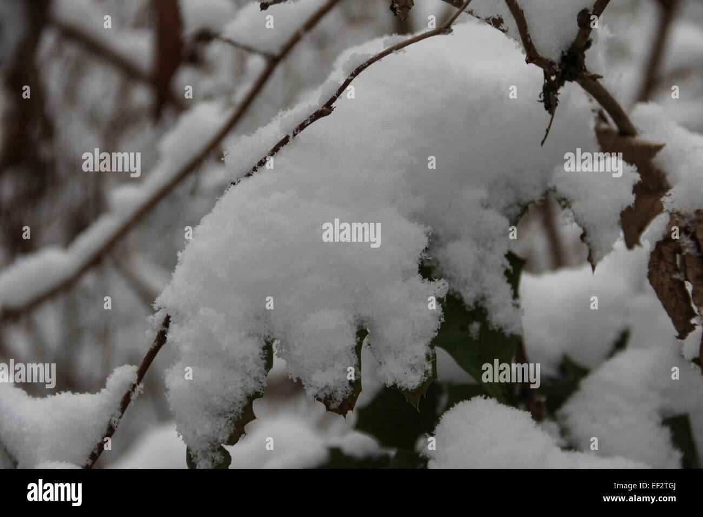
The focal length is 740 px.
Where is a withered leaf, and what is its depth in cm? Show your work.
Position in the image: (643, 187)
Edges: (628, 136), (639, 242)
Size in the image = √((639 - 628)² + (242 - 136)²) = 107 px
Real size ≈ 4.2 cm
Distance from the camera = focal length · real size / size in the image = 740 · 4.2 / 107 = 29.0 cm
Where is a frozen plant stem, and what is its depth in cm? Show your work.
Position in the image: (131, 392)
Edges: (88, 468), (170, 317)
Size in the image = √((170 - 88)² + (468 - 317)²) = 172 px
Real size ≈ 5.6 cm
Distance from the camera = focal length · real size / size in the image = 740 · 5.6 / 172 = 24.1 cm
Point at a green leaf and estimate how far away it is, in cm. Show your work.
Position in the image: (481, 339)
Edges: (472, 376), (509, 252)
Size in the image = √((509 - 472)² + (376 - 252)²) = 129 px
Real size ≈ 4.8 cm
Distance from the camera = focal length · real size / size in the image = 740 · 4.8 / 129 = 27.5 cm
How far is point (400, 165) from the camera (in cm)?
26.1
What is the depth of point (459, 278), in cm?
27.4
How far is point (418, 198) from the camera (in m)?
0.266
